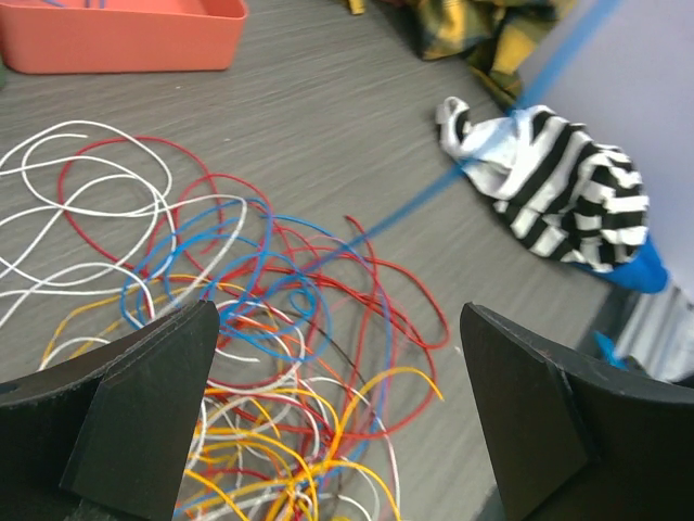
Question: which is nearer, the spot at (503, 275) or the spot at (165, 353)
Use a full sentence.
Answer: Depth-wise, of the spot at (503, 275) and the spot at (165, 353), the nearer is the spot at (165, 353).

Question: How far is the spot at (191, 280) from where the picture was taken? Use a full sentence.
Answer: The range from the camera to the spot at (191, 280) is 30.5 centimeters.

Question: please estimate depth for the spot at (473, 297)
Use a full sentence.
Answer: The spot at (473, 297) has a depth from the camera of 42.7 centimeters.

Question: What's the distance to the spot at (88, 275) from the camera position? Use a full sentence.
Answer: Looking through the camera, the spot at (88, 275) is about 27.7 centimeters away.

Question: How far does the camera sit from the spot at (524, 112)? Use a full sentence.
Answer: The estimated depth of the spot at (524, 112) from the camera is 49.6 centimeters.

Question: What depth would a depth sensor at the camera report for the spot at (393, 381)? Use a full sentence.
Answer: From the viewpoint of this photo, the spot at (393, 381) is 34.6 centimeters away.

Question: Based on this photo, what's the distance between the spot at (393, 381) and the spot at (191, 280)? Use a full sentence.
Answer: In the real scene, the spot at (393, 381) and the spot at (191, 280) are separated by 17.6 centimeters, point to point.

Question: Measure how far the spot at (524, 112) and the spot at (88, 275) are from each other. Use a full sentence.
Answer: In the real scene, the spot at (524, 112) and the spot at (88, 275) are separated by 47.3 centimeters, point to point.

